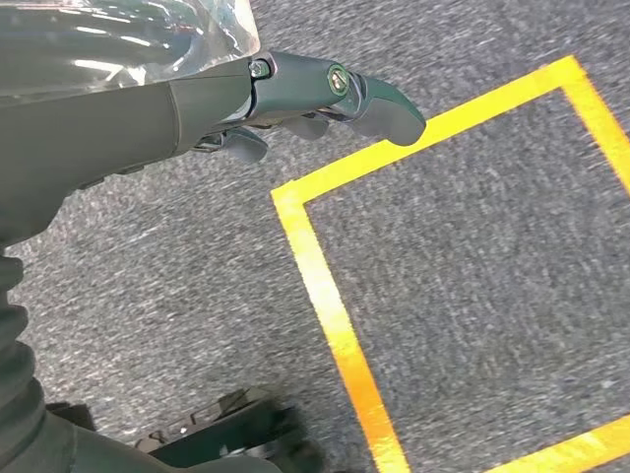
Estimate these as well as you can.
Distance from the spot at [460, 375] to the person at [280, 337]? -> not in this picture
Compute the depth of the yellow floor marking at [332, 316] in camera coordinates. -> 0.552 m
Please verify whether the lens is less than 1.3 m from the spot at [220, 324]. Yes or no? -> yes
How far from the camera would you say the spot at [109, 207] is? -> 0.618 m
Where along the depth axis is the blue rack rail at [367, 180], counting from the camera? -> not visible
